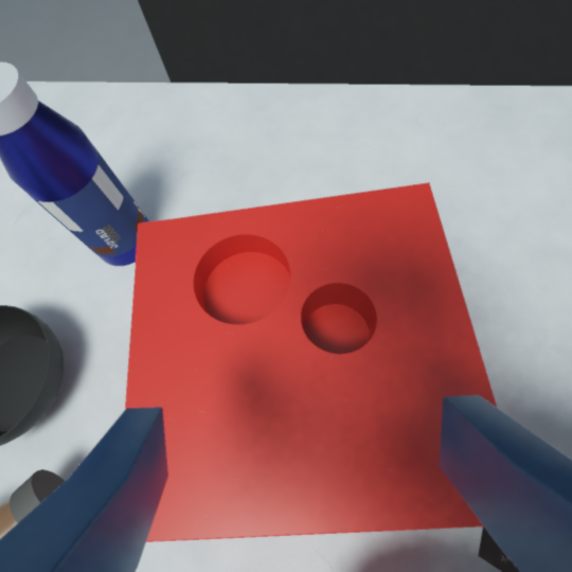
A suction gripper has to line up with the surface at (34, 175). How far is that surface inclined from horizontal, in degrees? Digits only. 70
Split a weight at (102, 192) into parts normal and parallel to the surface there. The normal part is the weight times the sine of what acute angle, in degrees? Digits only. 0
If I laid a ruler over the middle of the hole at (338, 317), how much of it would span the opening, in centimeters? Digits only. 3.3
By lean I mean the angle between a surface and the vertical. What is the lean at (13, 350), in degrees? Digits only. 90
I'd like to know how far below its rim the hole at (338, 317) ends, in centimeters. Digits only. 2.8
